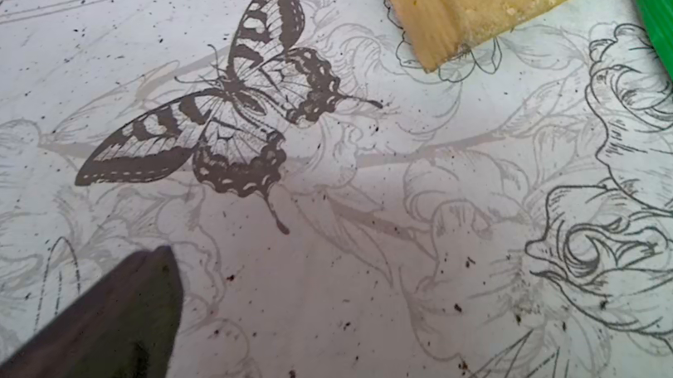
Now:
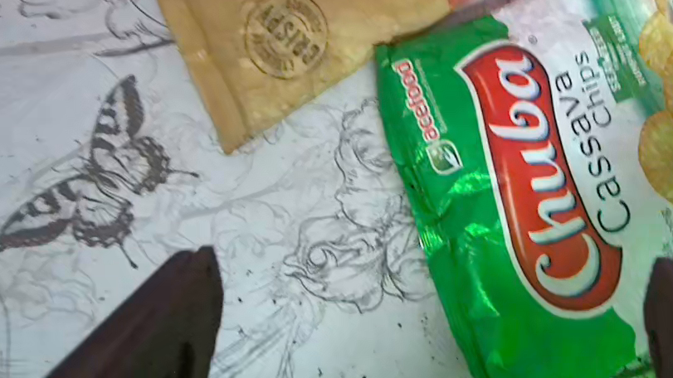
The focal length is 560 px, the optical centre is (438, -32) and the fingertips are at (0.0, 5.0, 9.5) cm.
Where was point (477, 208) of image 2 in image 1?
out of view
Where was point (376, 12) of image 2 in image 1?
out of view
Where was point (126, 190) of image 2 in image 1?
[276, 116]
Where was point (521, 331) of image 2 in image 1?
out of view
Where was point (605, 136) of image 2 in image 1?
out of view
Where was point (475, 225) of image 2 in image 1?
out of view
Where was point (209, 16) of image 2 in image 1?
out of view
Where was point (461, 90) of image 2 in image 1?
out of view
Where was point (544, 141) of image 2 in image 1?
out of view
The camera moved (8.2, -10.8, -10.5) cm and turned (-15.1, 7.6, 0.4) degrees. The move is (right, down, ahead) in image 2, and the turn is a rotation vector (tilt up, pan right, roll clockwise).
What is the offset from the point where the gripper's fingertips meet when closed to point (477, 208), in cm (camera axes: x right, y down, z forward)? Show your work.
Match in image 1: out of view, so can't triangulate
Estimated depth ≈ 29.2 cm
Right of the camera ≈ 2.1 cm
Down from the camera ≈ 11.7 cm
From the fingertips = (right, down, depth) − fingertips = (2.1, 11.7, 29.2) − (0.0, 5.0, 9.5) = (2.1, 6.7, 19.7) cm
Between the fingers? no
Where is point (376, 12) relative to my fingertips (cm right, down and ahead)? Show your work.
Match in image 1: out of view, so can't triangulate
Estimated depth ≈ 32.6 cm
Right of the camera ≈ -3.6 cm
Down from the camera ≈ 2.4 cm
From the fingertips = (right, down, depth) − fingertips = (-3.6, 2.4, 32.6) − (0.0, 5.0, 9.5) = (-3.6, -2.6, 23.1) cm
Between the fingers? no
